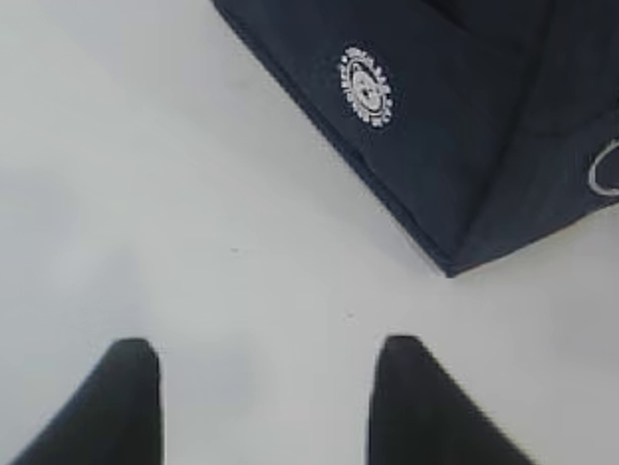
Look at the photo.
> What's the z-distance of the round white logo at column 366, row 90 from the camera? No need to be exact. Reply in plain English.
The z-distance from the camera to the round white logo at column 366, row 90 is 39 centimeters.
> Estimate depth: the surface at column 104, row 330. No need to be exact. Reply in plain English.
The image puts the surface at column 104, row 330 at a depth of 38 centimeters.
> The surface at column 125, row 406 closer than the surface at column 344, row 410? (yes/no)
yes
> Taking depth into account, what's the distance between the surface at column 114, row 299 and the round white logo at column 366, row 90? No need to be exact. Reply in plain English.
Measured point to point, the surface at column 114, row 299 and the round white logo at column 366, row 90 are 13 centimeters apart.
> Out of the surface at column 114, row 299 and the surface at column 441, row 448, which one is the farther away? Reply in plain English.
Looking at the surface at column 114, row 299 and the surface at column 441, row 448, the one further back is the surface at column 114, row 299.
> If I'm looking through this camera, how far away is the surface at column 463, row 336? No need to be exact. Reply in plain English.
The distance from the camera to the surface at column 463, row 336 is 39 centimeters.
